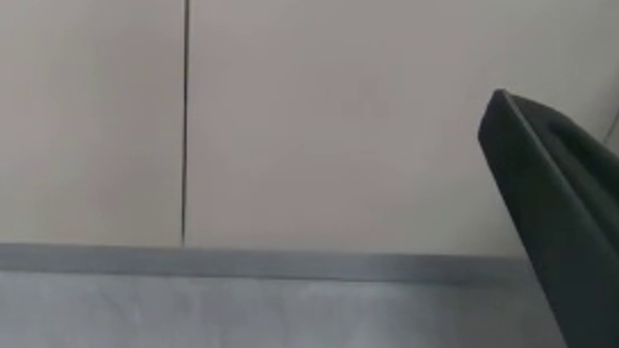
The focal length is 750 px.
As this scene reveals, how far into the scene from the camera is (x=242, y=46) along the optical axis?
0.652 meters

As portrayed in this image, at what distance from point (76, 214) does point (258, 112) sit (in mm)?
240

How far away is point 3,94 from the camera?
25.87 inches

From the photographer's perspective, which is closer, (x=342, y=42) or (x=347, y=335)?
(x=342, y=42)

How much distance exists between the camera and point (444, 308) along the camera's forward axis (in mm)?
987

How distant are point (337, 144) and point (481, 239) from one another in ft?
0.733

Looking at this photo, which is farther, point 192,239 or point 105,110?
point 192,239

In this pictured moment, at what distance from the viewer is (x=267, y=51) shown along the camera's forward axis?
657 millimetres

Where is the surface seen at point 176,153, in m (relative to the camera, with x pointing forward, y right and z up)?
(0.731, -0.135, 0.021)

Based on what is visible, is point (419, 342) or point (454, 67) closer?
point (454, 67)

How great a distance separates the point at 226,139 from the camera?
0.726m

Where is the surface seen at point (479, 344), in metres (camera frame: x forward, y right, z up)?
(0.953, 0.195, -0.203)

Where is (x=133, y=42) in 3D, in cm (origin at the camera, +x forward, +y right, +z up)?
(63.4, -15.6, 11.7)

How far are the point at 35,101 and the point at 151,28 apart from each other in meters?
0.140

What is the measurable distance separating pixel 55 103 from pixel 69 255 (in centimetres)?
31.0

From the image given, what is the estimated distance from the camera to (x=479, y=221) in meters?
0.846

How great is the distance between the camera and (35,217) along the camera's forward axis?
77.7cm

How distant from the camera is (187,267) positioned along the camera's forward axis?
3.142 ft

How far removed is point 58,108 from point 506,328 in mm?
612

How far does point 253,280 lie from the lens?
98.2 centimetres

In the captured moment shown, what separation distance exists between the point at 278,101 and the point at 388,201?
18.4 cm
